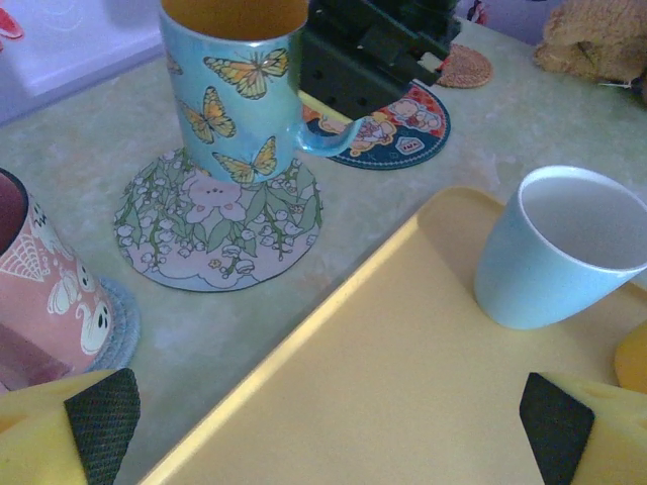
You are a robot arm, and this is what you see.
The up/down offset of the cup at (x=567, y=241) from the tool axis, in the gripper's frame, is 6.3 cm down.
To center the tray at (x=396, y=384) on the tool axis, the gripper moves 4.6 cm to the right and 14.3 cm down.
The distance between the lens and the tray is 26.8 cm.
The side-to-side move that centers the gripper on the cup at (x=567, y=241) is 16.8 cm to the right.
